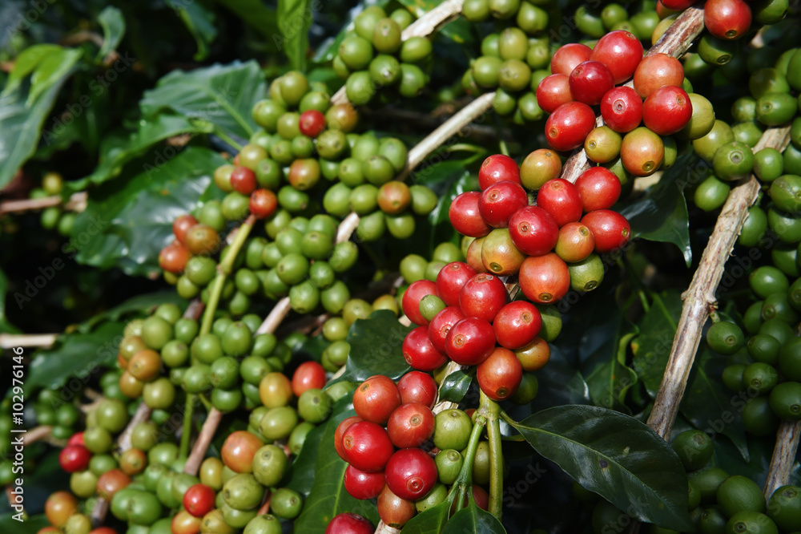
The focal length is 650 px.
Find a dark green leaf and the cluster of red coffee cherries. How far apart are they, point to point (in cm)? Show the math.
Dark green leaf: at (613, 460), depth ≈ 18.5 cm
Cluster of red coffee cherries: at (390, 443), depth ≈ 18.8 cm
Difference across the image ≈ 6.3 cm
Depth difference = 18.8 − 18.5 = 0.3 cm
Straight-line distance = √(difference across the image² + depth difference²) = √(6.3² + 0.3²) = 6.3 cm
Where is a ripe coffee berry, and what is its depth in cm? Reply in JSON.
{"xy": [411, 474], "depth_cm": 17.7}
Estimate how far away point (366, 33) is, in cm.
28.0
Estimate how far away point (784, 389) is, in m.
0.208
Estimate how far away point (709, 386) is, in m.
0.241
